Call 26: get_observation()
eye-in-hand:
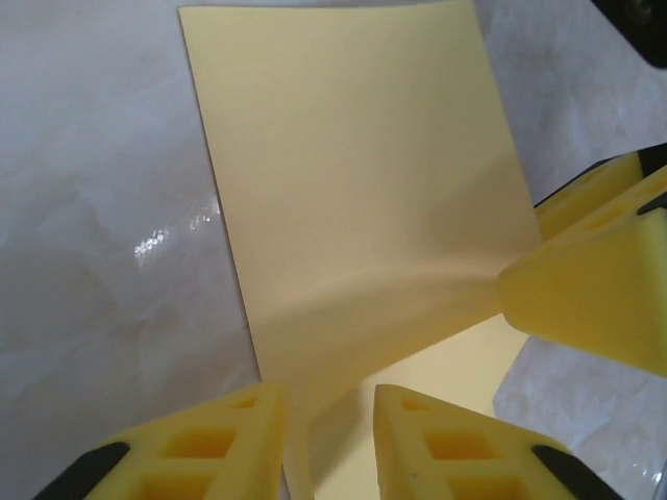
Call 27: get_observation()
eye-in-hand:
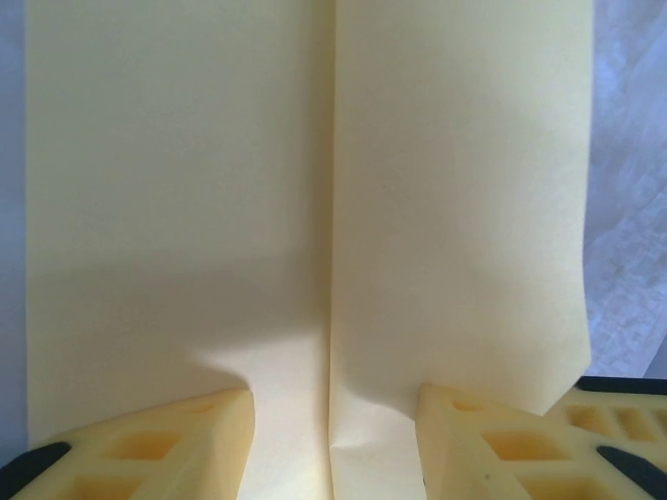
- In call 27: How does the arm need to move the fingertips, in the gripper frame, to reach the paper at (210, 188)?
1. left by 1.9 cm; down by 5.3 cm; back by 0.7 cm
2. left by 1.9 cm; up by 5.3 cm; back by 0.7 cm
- 2
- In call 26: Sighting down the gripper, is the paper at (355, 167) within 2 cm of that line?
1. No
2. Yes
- 1
